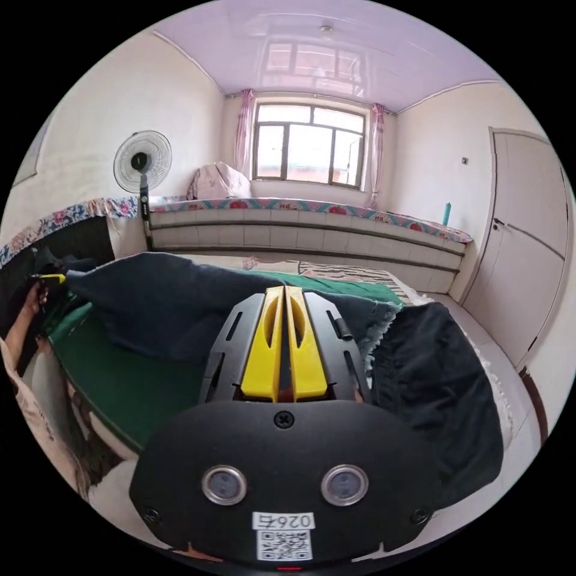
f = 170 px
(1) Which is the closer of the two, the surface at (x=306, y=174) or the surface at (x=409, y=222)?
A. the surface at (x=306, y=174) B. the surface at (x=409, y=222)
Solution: B
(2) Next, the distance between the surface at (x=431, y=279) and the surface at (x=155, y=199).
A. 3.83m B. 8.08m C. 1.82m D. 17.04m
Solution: A
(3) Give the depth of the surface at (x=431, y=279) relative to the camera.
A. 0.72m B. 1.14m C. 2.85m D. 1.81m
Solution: D
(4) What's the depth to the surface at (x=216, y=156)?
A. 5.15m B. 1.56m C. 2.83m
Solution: C
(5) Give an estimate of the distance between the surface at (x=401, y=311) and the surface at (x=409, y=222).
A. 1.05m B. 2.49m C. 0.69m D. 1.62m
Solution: D
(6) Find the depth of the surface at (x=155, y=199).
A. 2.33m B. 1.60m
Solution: B
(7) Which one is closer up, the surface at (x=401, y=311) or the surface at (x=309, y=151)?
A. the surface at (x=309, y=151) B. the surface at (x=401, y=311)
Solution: B
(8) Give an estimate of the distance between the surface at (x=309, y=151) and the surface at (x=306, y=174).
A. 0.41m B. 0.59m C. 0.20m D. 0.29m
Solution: B
